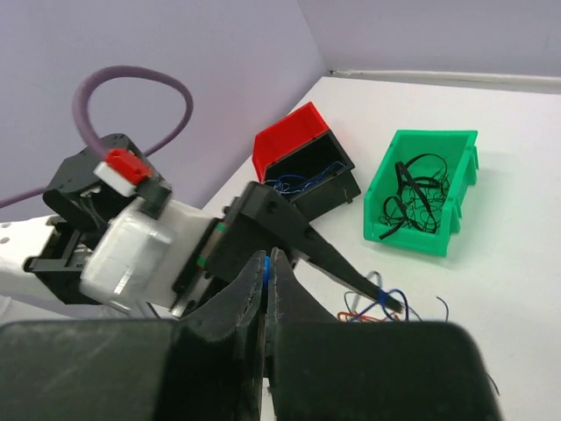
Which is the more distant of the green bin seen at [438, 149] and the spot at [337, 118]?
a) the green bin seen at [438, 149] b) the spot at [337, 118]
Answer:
b) the spot at [337, 118]
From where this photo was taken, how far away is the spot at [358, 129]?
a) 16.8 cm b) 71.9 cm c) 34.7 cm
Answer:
b) 71.9 cm
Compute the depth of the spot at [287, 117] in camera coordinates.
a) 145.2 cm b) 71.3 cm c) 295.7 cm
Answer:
b) 71.3 cm
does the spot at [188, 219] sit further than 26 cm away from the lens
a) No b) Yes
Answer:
a) No
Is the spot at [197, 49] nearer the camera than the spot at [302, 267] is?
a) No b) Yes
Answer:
a) No
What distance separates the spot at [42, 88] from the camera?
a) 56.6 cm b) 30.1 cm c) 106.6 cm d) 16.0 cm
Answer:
a) 56.6 cm
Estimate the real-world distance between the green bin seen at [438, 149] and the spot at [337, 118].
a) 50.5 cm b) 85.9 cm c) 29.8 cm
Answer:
c) 29.8 cm
